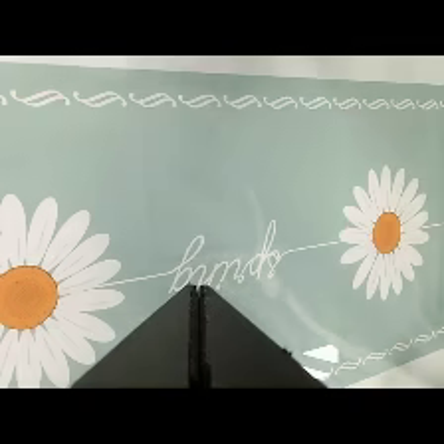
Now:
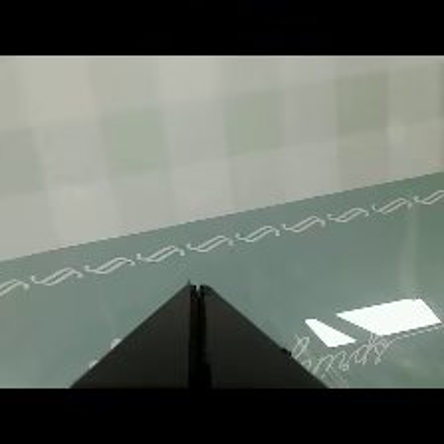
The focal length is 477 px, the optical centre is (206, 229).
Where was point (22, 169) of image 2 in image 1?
out of view
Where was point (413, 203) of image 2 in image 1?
[297, 102]
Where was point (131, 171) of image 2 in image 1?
out of view
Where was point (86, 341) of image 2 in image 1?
out of view
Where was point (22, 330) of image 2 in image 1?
out of view
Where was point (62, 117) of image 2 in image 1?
out of view
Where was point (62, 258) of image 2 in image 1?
out of view
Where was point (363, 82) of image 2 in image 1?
out of view
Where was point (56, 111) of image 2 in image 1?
out of view
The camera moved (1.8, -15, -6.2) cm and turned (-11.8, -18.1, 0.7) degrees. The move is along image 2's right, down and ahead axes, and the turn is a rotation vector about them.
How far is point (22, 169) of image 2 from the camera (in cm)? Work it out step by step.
In image 1: out of view, so can't triangulate
Depth ≈ 29.2 cm
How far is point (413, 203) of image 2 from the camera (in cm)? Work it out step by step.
In image 1: (297, 102)
Lens distortion: small
Corrected for the turn = (297, 102) rotated by (11.8, 18.1, -0.7) degrees = (484, -39)
Shift in y = -39 - 203 = -242 px
Pixels from centre = -39 - 229 = -268 px
Depth = (focal length · move down - pixels from centre · move ahead) / shift = (477 · (-15) - (-268) · (-6.2)) / (-242) = (-7155 - 1661.6) / (-242) = -8816.6 / (-242) = 36.4 cm
